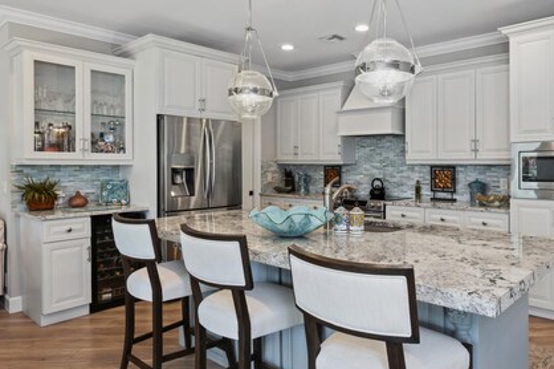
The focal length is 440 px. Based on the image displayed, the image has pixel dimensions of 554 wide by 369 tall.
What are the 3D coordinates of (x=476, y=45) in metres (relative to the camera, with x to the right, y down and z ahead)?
(2.05, -1.42, 4.25)

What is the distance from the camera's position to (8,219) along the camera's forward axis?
4.19 metres

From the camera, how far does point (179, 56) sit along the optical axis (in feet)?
14.3

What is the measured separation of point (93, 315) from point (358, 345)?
124 inches

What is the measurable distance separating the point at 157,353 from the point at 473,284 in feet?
5.97

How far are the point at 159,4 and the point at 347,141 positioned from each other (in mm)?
2712

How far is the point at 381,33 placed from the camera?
166 inches

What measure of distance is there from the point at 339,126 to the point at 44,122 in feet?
9.95

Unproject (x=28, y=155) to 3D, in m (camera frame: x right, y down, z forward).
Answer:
(-2.07, -0.24, 3.94)

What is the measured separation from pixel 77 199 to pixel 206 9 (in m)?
2.10

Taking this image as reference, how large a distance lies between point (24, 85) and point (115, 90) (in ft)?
2.50

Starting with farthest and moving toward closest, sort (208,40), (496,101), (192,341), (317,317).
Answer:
(208,40), (496,101), (192,341), (317,317)

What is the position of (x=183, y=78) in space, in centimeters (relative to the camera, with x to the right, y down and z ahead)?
(-89, -103, 437)

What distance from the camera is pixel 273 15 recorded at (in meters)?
3.85

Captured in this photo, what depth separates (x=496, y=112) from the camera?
3.92 m

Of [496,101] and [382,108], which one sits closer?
[496,101]

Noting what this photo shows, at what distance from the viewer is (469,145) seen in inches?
162

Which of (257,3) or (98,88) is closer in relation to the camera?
(257,3)

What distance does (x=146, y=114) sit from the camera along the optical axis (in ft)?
14.1

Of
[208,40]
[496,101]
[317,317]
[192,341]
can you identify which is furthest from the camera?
[208,40]

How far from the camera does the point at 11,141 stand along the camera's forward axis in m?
4.05

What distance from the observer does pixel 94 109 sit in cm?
432

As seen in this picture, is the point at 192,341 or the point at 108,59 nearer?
the point at 192,341
